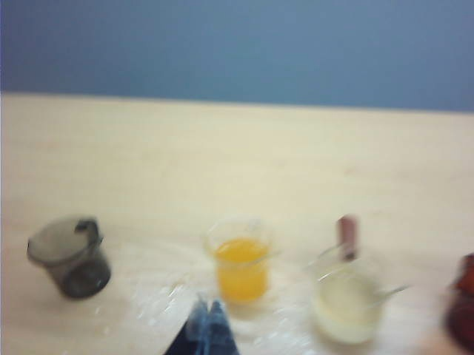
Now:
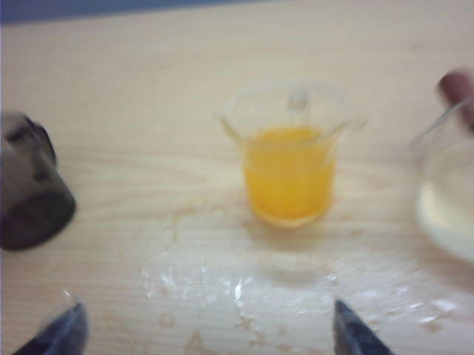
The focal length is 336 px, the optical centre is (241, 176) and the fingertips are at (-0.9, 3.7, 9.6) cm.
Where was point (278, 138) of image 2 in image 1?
[234, 254]
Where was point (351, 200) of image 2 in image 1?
[278, 288]
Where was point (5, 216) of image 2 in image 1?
[67, 275]
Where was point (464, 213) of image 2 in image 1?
[331, 310]
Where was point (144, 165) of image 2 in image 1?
[156, 245]
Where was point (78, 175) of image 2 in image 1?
[111, 248]
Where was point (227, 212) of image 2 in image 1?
[205, 287]
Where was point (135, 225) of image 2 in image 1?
[147, 290]
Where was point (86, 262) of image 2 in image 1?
[118, 312]
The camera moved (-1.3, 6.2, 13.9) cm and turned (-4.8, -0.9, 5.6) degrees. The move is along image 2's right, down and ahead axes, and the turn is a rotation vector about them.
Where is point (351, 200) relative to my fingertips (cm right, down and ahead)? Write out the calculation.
In image 1: (278, 288)
Lens distortion: small
Corrected for the turn = (278, 288) rotated by (4.8, 0.9, -5.6) degrees = (292, 253)
Shift in x = 292 - 351 = -59 px
Pixels from centre = 292 - 241 = 51 px
Depth = (focal length * move right - pixels from centre * move ahead) / shift = (336 * (-1.3) - 51 * 13.9) / (-59) = (-436.8 - 708.9) / (-59) = -1145.7 / (-59) = 19.4 cm
Right of the camera = (x - centre x) * depth / focal length = (351 - 241) * 19.4 / 336 = 6.4 cm
Down from the camera = (y - centre y) * depth / focal length = (200 - 176) * 19.4 / 336 = 1.4 cm
Offset = (right, down, depth) - fingertips = (6.4, 1.4, 19.4) - (-0.9, 3.7, 9.6) = (7.3, -2.3, 9.8) cm
Would closing now pinch that exact spot? no
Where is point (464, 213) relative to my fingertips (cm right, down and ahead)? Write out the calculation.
In image 1: (331, 310)
Lens distortion: small
Corrected for the turn = (331, 310) rotated by (4.8, 0.9, -5.6) degrees = (345, 270)
Shift in x = 345 - 464 = -119 px
Pixels from centre = 345 - 241 = 104 px
Depth = (focal length * move right - pixels from centre * move ahead) / shift = (336 * (-1.3) - 104 * 13.9) / (-119) = (-436.8 - 1445.6) / (-119) = -1882.4 / (-119) = 15.8 cm
Right of the camera = (x - centre x) * depth / focal length = (464 - 241) * 15.8 / 336 = 10.5 cm
Down from the camera = (y - centre y) * depth / focal length = (213 - 176) * 15.8 / 336 = 1.7 cm
Offset = (right, down, depth) - fingertips = (10.5, 1.7, 15.8) - (-0.9, 3.7, 9.6) = (11.4, -2.0, 6.2) cm
Would closing now pinch that exact spot? no
